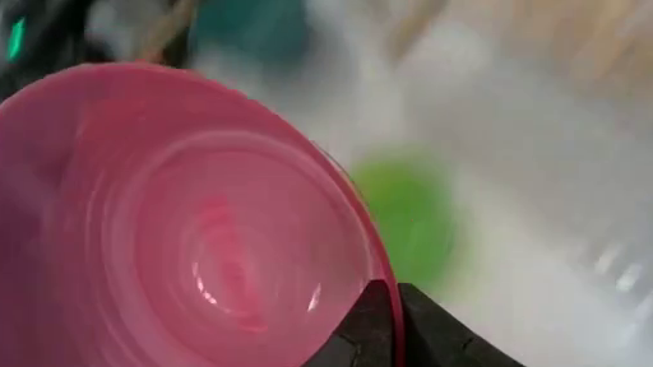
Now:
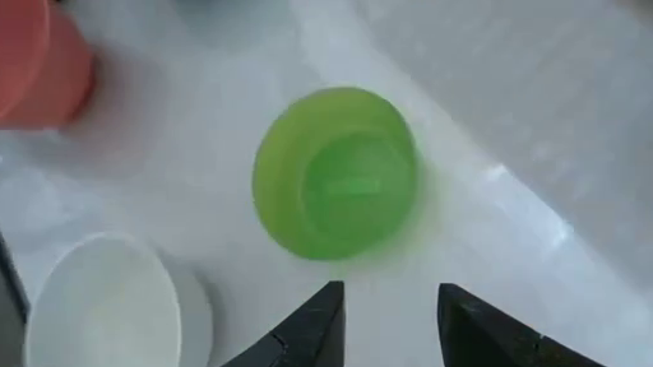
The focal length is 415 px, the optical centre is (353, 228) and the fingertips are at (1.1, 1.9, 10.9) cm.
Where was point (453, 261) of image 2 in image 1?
[490, 309]
